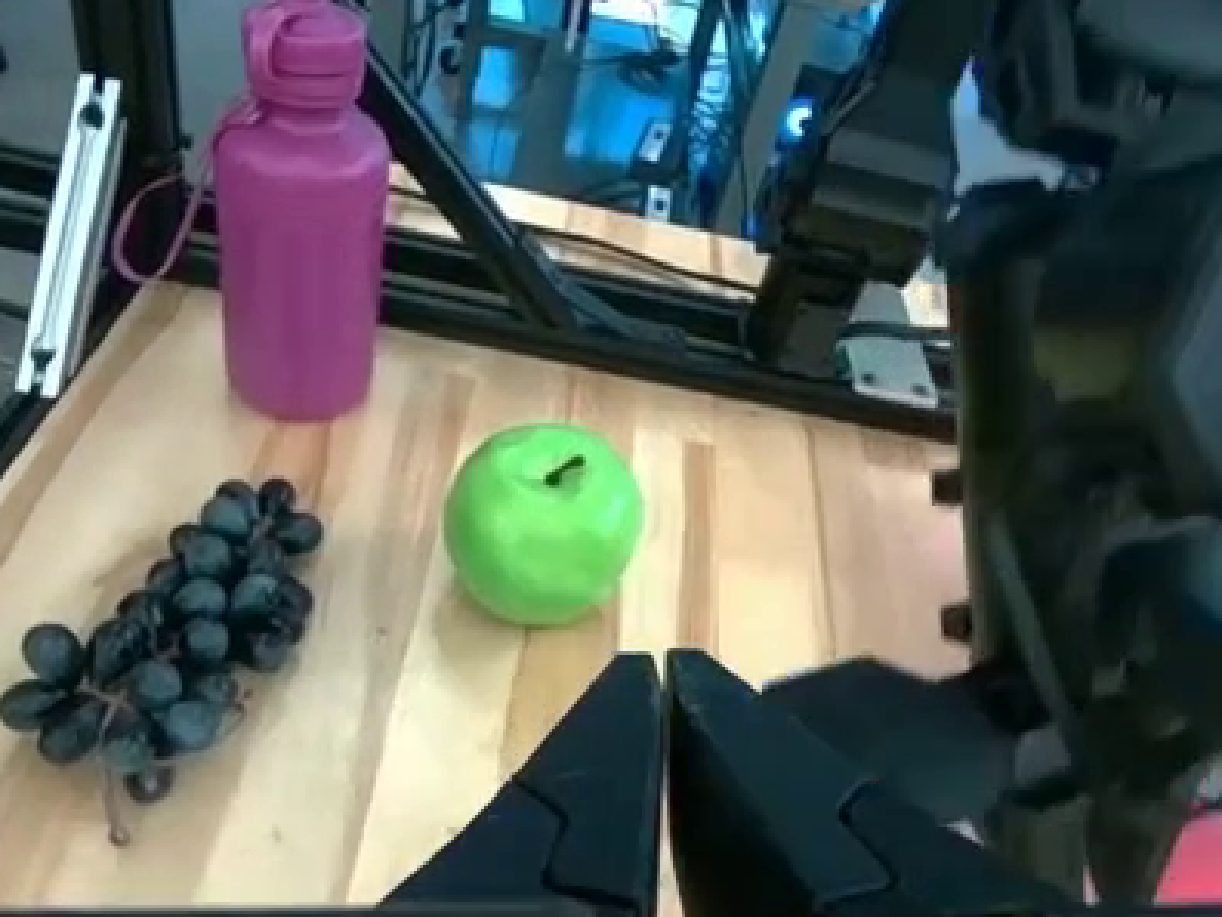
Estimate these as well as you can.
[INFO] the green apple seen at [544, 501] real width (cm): 7.7
